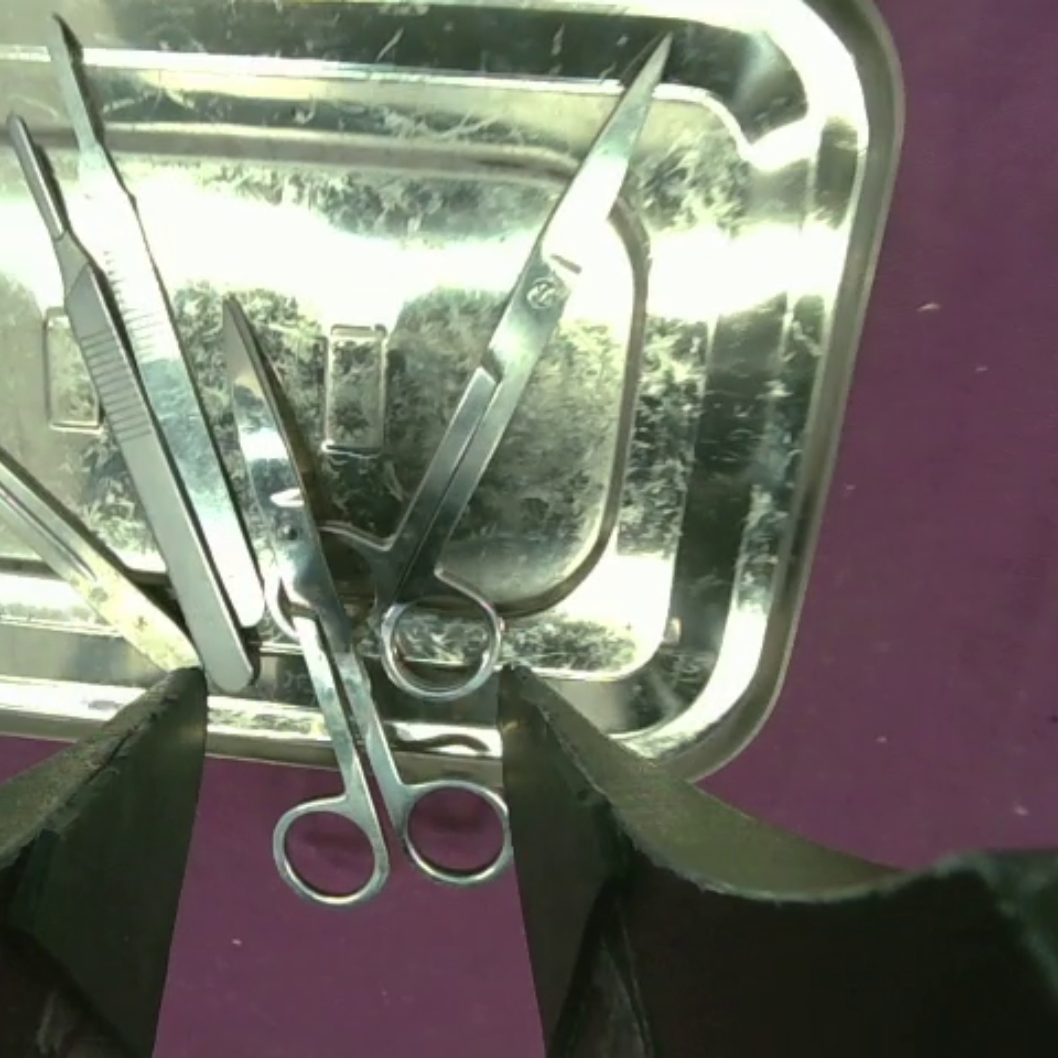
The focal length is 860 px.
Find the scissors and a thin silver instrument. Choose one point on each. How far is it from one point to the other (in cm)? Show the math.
Scissors: pixel (316, 616), depth ≈ 18.8 cm
Thin silver instrument: pixel (155, 479), depth ≈ 18.4 cm
Difference in the image plane ≈ 4.5 cm
Depth difference = 18.8 - 18.4 = 0.4 cm
Straight-line distance = √(difference in the image plane² + depth difference²) = √(4.5² + 0.4²) = 4.5 cm
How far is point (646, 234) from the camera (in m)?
0.163
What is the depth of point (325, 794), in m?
0.203
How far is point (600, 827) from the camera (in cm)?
8.1
